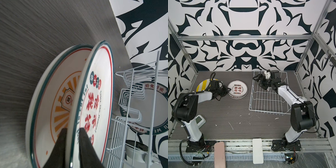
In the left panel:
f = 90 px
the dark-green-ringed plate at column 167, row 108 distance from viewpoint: 30 centimeters.
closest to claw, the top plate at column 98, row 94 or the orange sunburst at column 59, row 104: The orange sunburst.
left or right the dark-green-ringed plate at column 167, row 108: Right.
